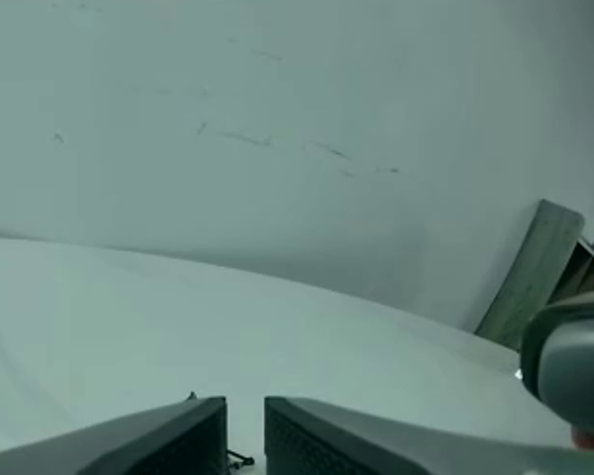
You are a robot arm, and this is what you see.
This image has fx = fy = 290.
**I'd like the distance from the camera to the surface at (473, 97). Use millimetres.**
459

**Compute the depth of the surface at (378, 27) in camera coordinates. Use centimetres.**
34.3

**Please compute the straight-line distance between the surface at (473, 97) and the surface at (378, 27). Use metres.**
0.230

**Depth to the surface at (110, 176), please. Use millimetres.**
269

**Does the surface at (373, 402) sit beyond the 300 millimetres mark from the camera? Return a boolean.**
false

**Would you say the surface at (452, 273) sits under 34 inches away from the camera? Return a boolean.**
true

